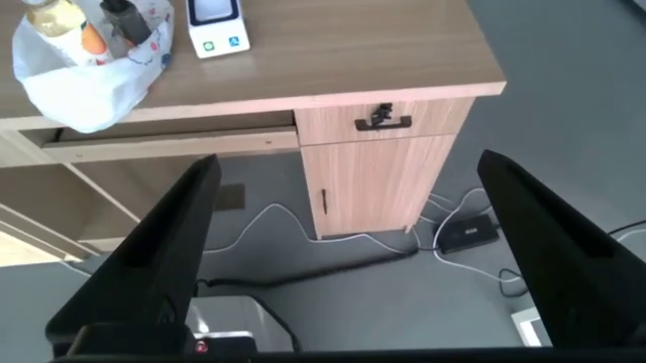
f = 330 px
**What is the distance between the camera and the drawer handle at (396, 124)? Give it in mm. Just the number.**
604

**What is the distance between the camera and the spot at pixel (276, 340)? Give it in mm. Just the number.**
802

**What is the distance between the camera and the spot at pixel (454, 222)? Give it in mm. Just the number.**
1154

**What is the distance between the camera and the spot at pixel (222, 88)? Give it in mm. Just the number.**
558

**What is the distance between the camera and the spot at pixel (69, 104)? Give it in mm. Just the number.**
482

